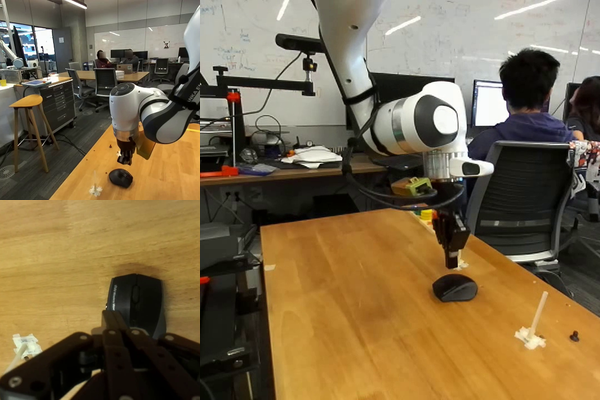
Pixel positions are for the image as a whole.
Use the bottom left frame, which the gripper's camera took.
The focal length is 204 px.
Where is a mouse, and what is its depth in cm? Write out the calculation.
Position in the image: (146, 294)
Edge pixels: (107, 298), (164, 309)
Size in pixels = √((164 − 107)² + (309 − 298)²) = 58 px
Real size ≈ 6.6 cm
Distance from the camera = focal length × real size ÷ size in pixels = 204 × 6.6 ÷ 58 = 23.2 cm
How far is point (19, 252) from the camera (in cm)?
26.4
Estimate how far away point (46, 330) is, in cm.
29.8
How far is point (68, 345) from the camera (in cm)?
11.2
